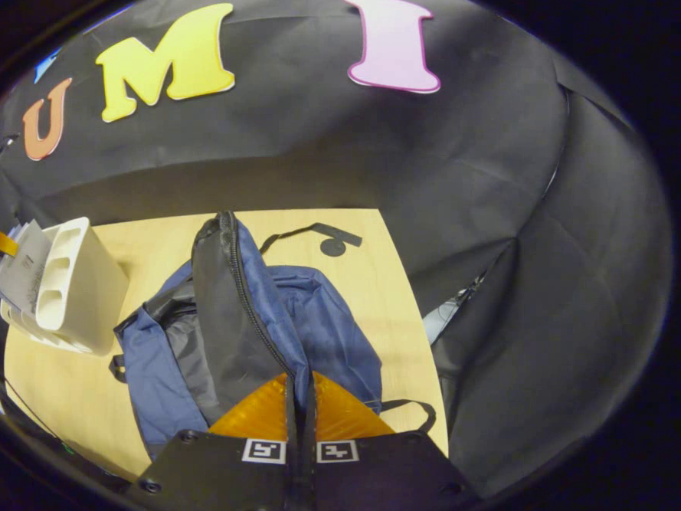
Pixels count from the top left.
**Depth reading at the spot at (454, 272)?
A) 1244 mm
B) 747 mm**
B

**Estimate depth: the spot at (121, 246).
A) 2348 mm
B) 1068 mm
C) 486 mm
D) 5163 mm**
C

**Say the depth of the spot at (348, 409).
A) 189 mm
B) 787 mm
C) 92 mm
D) 386 mm**
C

**What's the range from the camera to the spot at (463, 371)?
A) 233 mm
B) 435 mm
C) 812 mm**
C

**Depth to the spot at (257, 344), please.
A) 81 mm
B) 48 mm
C) 29 mm
D) 136 mm**
D

**Is the spot at (301, 314) or the spot at (274, 405) the nearer one?
A) the spot at (274, 405)
B) the spot at (301, 314)**
A

**Straight-line distance, the spot at (348, 409) to the spot at (274, 405)?
A) 20 mm
B) 12 mm
C) 34 mm**
C

